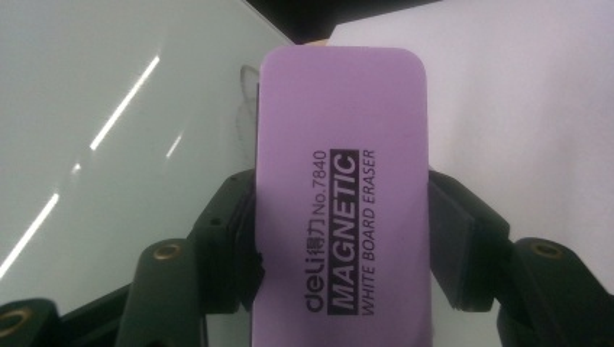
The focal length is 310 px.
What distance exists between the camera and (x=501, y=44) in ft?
0.999

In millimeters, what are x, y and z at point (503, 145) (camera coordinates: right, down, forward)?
(158, -22, 249)

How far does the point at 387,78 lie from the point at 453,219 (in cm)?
4.1

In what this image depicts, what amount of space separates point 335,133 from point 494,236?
0.044 meters

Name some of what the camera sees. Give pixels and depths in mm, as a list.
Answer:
- purple magnetic whiteboard eraser (346, 188): 81 mm

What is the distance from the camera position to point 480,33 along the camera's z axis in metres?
0.326

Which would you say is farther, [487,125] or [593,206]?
[487,125]

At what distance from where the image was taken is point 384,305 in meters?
0.077

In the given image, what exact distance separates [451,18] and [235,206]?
39.4cm

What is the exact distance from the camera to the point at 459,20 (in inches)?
13.91

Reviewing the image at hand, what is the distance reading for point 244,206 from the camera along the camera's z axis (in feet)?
0.252

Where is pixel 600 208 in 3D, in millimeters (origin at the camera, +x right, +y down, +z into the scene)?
(184, 23, 195)

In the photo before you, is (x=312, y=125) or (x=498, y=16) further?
(x=498, y=16)

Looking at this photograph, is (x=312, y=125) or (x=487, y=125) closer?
(x=312, y=125)

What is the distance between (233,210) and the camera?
7.3 cm

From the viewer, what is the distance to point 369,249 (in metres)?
0.079

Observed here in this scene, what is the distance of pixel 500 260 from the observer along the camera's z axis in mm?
63

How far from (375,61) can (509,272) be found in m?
0.061
